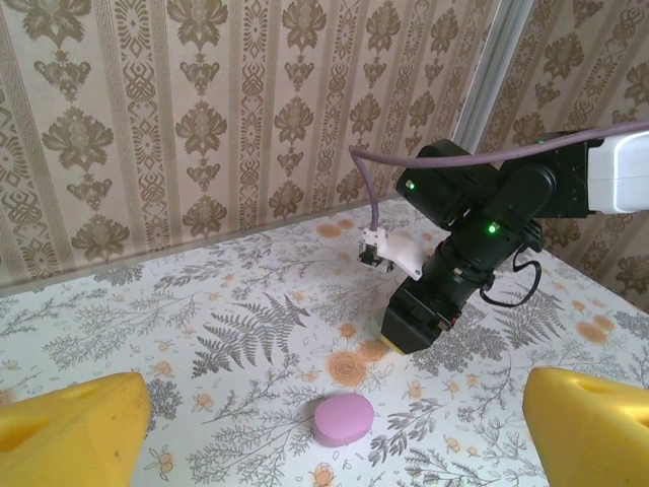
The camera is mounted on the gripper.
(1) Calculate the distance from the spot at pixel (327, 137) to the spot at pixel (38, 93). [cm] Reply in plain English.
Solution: Looks like 38.8 cm.
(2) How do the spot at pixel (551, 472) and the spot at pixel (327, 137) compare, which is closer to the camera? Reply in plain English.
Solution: The spot at pixel (551, 472) is closer to the camera.
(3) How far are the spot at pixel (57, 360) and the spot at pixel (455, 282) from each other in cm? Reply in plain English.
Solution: About 40.6 cm apart.
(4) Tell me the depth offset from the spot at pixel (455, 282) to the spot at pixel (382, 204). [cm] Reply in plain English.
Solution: About 36.9 cm further away.
